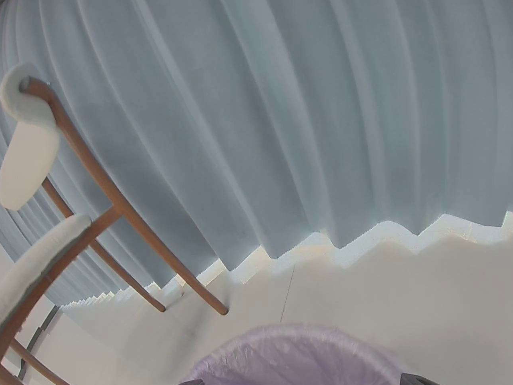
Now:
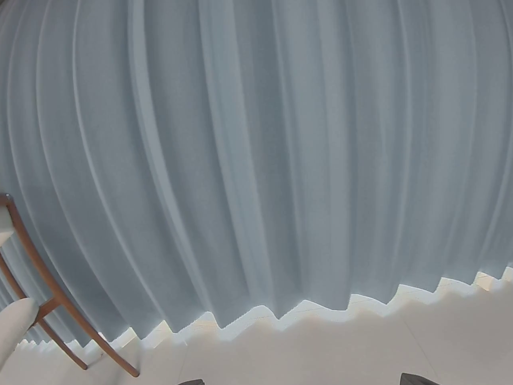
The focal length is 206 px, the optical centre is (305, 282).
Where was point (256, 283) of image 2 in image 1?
[385, 189]
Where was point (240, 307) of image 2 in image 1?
[362, 221]
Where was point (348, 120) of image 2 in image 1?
out of view
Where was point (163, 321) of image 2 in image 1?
[258, 247]
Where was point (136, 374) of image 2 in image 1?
[224, 311]
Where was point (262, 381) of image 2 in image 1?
[407, 316]
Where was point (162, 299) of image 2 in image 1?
[260, 211]
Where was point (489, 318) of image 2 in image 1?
out of view
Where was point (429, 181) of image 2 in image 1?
out of view
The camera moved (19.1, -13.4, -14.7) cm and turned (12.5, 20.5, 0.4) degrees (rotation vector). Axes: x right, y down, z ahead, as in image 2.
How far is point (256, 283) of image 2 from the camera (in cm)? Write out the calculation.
Same point in image 1: (385, 189)
Lens distortion: too large to triangulate
Estimated depth ≈ 71.5 cm
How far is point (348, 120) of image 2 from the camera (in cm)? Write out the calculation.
Same point in image 1: out of view, so can't triangulate
Estimated depth ≈ 40.0 cm
